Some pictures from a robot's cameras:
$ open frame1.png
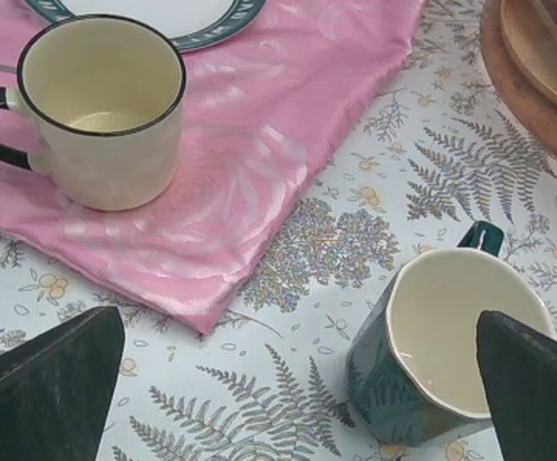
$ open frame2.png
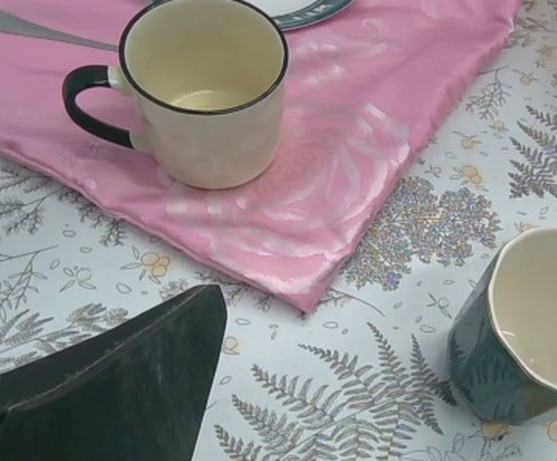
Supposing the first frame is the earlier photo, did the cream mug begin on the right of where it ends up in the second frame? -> No.
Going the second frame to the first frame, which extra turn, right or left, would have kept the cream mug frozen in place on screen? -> Left.
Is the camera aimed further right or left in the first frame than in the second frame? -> Right.
